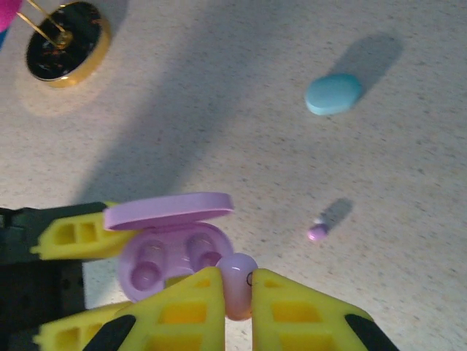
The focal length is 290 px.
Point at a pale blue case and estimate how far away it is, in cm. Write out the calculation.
Position in the image: (333, 93)
Opposite edges: (304, 100), (362, 88)
Span in pixels = sqrt((362 - 304)**2 + (100 - 88)**2) = 59 px
True span ~ 6.3 cm
Distance from the camera = focal length * true span / span in pixels = 290 * 6.3 / 59 = 31.0 cm
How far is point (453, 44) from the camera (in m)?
0.322
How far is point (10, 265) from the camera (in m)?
0.147
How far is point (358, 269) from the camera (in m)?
0.287
